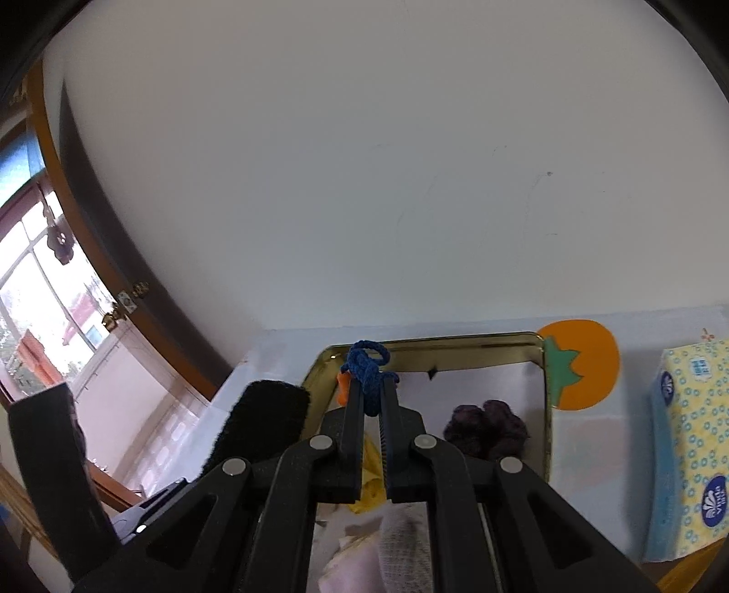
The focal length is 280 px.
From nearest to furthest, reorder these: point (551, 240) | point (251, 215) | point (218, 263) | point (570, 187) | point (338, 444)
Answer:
1. point (338, 444)
2. point (570, 187)
3. point (551, 240)
4. point (251, 215)
5. point (218, 263)

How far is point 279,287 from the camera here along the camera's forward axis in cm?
37.3

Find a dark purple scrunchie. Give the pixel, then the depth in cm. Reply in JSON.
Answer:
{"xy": [485, 426], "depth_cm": 15.1}

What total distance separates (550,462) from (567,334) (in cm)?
11.9

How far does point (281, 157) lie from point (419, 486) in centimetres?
27.0

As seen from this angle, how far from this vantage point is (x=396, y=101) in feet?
0.516

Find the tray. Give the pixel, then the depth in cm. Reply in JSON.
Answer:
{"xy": [455, 342], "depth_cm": 20.8}

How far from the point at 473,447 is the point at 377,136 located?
0.224m

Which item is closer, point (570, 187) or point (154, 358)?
point (570, 187)

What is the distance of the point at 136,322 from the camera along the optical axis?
47.6cm

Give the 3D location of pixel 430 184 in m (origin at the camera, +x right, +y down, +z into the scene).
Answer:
(0.047, -0.099, 0.196)

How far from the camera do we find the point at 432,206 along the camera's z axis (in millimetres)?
210

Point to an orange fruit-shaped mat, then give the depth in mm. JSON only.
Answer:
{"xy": [587, 365], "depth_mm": 174}

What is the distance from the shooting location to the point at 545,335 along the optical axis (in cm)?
21.7

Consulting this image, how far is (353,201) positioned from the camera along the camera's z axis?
0.773ft

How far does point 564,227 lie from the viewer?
168mm

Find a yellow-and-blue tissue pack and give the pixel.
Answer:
(692, 433)

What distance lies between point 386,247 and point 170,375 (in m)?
0.732

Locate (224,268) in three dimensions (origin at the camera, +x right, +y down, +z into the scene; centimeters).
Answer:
(-22.8, -7.2, 40.3)

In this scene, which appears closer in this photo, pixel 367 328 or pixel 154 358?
pixel 367 328

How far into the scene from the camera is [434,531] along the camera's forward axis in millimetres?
48
